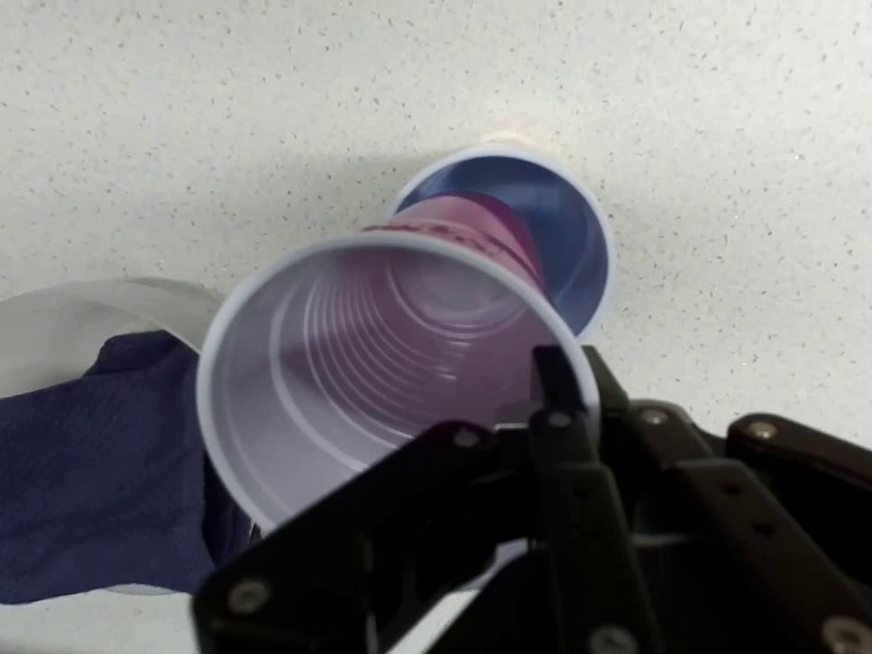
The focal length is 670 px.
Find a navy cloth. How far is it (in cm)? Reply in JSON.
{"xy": [96, 507], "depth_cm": 37.4}
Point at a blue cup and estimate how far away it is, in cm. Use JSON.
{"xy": [503, 171], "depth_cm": 35.5}
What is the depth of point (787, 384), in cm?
39.9
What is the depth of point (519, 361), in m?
0.226
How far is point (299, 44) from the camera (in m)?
0.361
